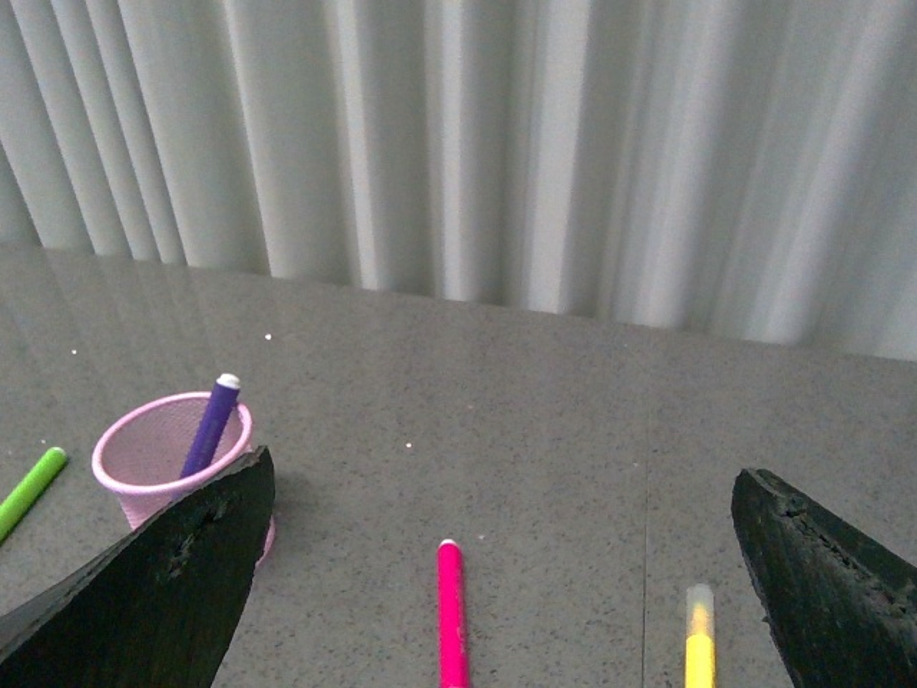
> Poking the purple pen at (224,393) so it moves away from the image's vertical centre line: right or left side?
Right
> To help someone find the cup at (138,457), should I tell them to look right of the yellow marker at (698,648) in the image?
No
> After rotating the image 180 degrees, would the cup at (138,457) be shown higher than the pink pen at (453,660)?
No
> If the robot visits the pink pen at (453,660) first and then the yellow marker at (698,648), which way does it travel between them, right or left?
Right
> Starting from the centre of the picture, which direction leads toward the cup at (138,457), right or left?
Left
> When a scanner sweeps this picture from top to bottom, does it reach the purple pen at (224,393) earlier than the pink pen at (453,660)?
Yes
